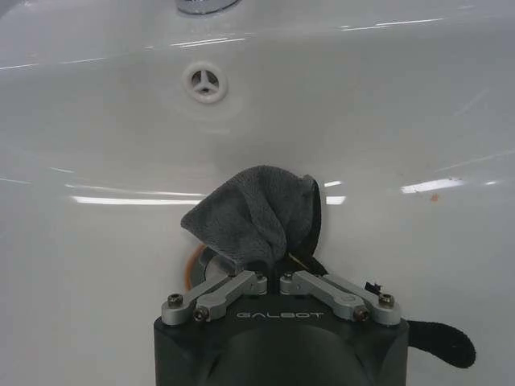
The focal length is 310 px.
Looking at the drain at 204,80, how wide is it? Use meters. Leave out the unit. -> 0.026
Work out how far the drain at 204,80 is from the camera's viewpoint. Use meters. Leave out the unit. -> 0.188
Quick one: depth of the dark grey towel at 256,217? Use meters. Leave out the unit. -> 0.181
